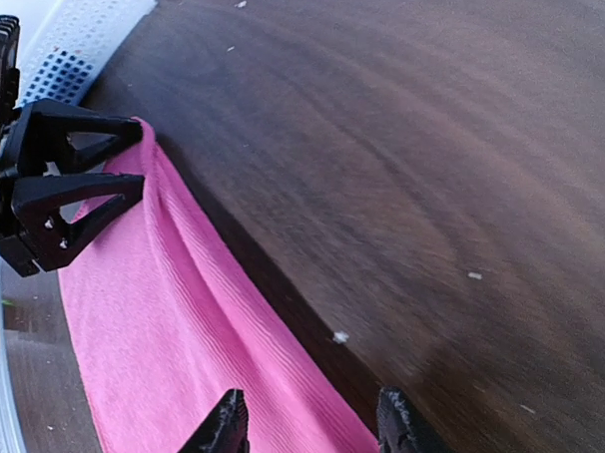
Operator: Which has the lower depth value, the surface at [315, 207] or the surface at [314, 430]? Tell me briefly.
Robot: The surface at [314, 430], by the look of it.
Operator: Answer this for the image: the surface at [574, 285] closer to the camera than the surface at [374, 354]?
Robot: yes
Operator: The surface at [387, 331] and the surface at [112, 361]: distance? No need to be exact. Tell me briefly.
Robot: Close to 158 mm.
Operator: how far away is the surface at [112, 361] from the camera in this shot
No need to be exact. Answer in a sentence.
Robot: That's 167 mm.
